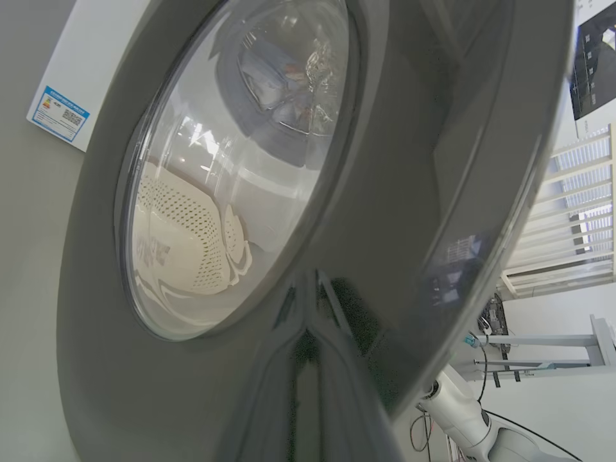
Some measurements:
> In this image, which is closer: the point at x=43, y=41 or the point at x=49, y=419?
point at x=49, y=419
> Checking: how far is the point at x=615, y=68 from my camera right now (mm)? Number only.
386
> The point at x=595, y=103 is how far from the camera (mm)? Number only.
428
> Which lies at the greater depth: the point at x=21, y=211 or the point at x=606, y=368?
point at x=606, y=368
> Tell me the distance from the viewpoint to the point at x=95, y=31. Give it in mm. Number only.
381
